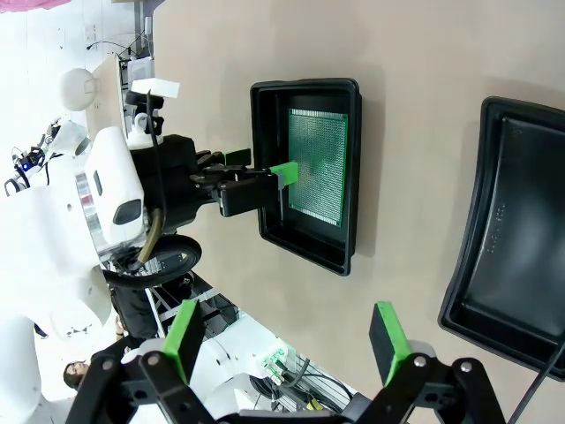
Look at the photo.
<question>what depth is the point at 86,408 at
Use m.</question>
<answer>The point at 86,408 sits about 0.064 m away.</answer>
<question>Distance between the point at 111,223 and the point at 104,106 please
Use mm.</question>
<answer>Best guess: 1673 mm.</answer>
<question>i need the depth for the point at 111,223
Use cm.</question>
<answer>21.4 cm from the camera.</answer>
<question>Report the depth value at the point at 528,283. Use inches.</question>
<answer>7.7 in or so.</answer>
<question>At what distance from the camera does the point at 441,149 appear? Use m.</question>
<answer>Close to 0.228 m.</answer>
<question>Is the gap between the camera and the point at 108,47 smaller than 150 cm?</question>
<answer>No</answer>
